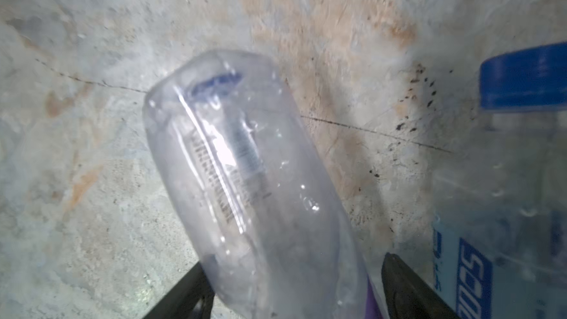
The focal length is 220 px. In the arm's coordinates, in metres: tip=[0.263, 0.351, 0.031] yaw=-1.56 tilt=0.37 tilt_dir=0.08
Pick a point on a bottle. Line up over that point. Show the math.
Bottle: pixel (530, 258)
Spot straight below the gripper: (296, 236)
Error right in the image: about 0.070 m
Error up in the image: about 0.021 m (measured parallel to the ground, though from here the point appears below the landing spot)
Image right, in the arm's axes = (cos(yaw), sin(yaw)) = (cos(-1.56), sin(-1.56)) = (0.011, -1.000)
Image up, in the arm's axes = (-sin(yaw), cos(yaw)) = (1.000, 0.011)
Move = error right * image right + error up * image up = 0.070 * (0.011, -1.000) + 0.021 * (1.000, 0.011) = (0.022, -0.070) m
New position = tip + move = (0.263, 0.351) + (0.022, -0.070) = (0.285, 0.281) m
Distance to move = sqrt(0.022^2 + (-0.070)^2) = 0.073 m
Already lined up (within 0.02 m)? 0.073 >= 0.02, so no
